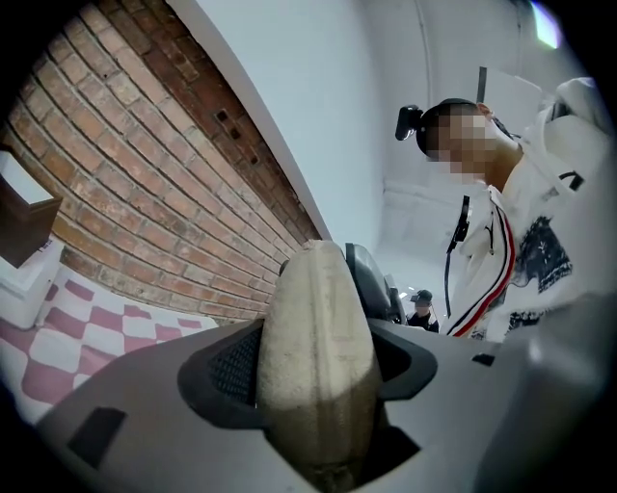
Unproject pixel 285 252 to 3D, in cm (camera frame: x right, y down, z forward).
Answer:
(-12.2, 1.6, 81.4)

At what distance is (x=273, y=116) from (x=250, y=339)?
0.519 metres

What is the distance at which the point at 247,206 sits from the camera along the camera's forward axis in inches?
20.96

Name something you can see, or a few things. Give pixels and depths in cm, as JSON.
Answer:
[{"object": "case", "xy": [315, 376], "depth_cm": 5.4}]

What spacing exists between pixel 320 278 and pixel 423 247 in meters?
3.439

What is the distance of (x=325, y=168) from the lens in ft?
2.031

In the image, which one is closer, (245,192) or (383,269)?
(245,192)

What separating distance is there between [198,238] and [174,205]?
0.428 ft

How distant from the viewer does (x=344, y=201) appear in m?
0.897

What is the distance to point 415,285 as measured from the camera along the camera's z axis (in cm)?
246.3

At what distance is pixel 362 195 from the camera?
1.143 m

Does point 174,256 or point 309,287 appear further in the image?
point 174,256

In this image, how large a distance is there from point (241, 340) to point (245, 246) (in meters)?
0.574

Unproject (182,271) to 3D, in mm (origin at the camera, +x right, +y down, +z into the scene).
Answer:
(-414, 70, 396)

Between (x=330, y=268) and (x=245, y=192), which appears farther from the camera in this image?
(x=245, y=192)

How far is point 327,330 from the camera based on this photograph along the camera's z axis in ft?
0.211

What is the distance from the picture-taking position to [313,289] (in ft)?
0.250

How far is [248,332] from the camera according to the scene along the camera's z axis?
6.9cm
